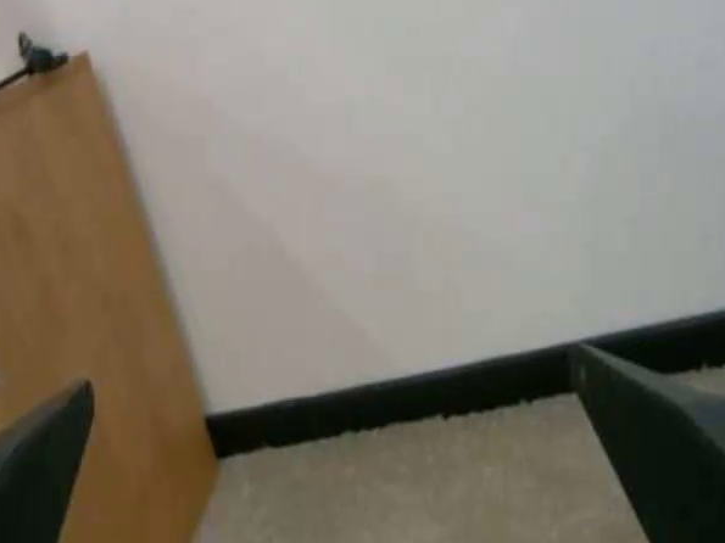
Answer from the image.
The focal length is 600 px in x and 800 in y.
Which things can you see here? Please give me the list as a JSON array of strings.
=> ["white wall", "black baseboard", "beige carpet", "brown wooden panel", "small dark object on top of the panel", "dark gripper fingers"]
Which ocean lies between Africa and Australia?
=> The Indian Ocean lies between Africa and Australia.
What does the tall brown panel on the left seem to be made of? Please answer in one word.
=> Wood
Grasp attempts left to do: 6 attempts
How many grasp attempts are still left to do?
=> There are 6 attempts left to do.
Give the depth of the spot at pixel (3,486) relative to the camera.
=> 8.5 centimeters.
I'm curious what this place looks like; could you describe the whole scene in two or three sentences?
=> The view is a tilted, slightly blurry look at a plain white wall with a black baseboard above a beige carpet. A brown wooden panel stands on the left with a small dark object on its top edge. Dark gripper fingers poke in from the lower left and right sides.
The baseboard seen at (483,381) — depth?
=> 74.2 centimeters.
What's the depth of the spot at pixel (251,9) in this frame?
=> 63.6 centimeters.
